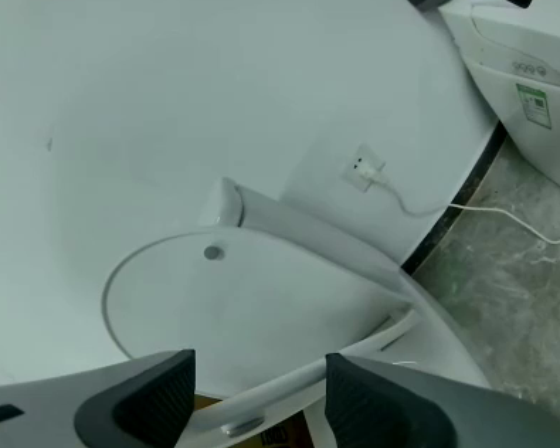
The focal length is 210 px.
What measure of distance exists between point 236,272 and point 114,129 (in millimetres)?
330

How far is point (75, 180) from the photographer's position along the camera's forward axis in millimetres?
303

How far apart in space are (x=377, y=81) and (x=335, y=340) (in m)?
0.473

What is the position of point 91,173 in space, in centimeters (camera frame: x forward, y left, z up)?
(30.9, 34.1, 10.3)

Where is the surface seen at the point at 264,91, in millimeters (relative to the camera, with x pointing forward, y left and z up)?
(339, 23, 226)

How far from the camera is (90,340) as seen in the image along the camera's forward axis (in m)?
0.474

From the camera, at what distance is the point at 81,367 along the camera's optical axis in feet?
1.717

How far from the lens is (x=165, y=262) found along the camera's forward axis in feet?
0.628

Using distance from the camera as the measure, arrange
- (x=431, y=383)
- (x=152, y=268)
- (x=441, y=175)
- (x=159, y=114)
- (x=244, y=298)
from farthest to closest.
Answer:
(x=441, y=175)
(x=159, y=114)
(x=244, y=298)
(x=152, y=268)
(x=431, y=383)

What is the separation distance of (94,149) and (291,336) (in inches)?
17.81

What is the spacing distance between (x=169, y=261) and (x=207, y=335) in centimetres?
12.4

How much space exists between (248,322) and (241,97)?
0.349 m

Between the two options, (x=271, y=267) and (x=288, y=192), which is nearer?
(x=271, y=267)

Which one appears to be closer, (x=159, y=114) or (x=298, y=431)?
(x=159, y=114)

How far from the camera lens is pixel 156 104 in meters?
0.300

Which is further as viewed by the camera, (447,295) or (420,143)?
(447,295)

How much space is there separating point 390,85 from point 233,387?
25.77 inches

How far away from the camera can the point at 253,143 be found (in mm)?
375

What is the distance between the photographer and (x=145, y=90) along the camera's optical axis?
0.284 m

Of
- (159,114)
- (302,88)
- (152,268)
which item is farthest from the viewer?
(302,88)

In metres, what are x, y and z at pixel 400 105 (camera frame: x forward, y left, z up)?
(0.404, -0.254, 0.252)

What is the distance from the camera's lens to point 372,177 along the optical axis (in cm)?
46.1

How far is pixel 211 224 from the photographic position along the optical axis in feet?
0.648
